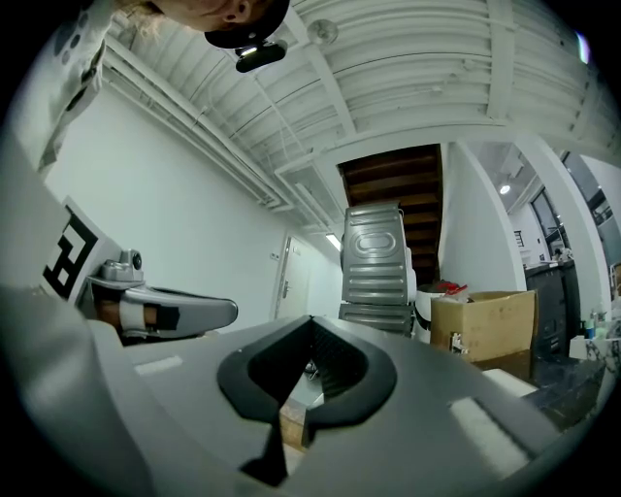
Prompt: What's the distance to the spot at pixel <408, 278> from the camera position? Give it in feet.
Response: It's 3 ft away.

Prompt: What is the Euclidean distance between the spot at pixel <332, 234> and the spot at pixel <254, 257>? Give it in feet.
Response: About 5 ft.

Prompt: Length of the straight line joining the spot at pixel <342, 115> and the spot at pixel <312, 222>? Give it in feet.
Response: That's roughly 7 ft.

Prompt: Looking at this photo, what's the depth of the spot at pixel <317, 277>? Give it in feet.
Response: The camera is 12 ft from the spot at pixel <317, 277>.

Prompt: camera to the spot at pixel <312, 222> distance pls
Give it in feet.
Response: Roughly 10 ft.

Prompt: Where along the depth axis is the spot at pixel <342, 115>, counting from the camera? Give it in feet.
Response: The spot at pixel <342, 115> sits about 4 ft away.

